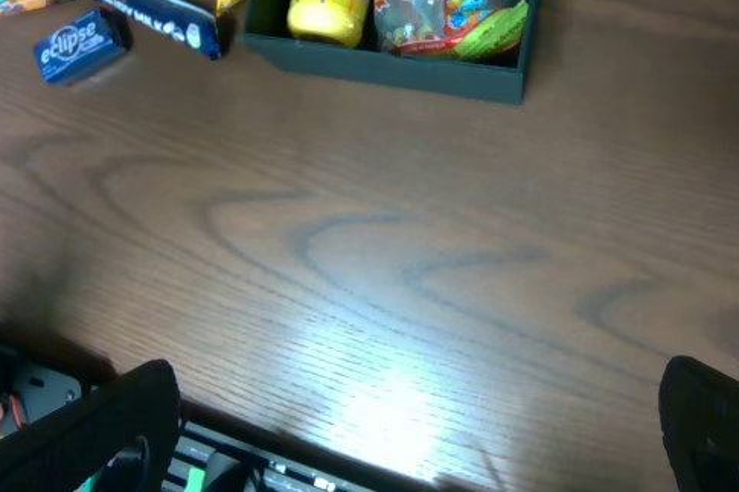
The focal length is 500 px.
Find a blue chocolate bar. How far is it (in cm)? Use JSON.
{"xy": [86, 44], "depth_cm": 43.1}
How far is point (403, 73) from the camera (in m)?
0.357
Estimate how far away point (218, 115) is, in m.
0.431
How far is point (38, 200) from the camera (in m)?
0.461
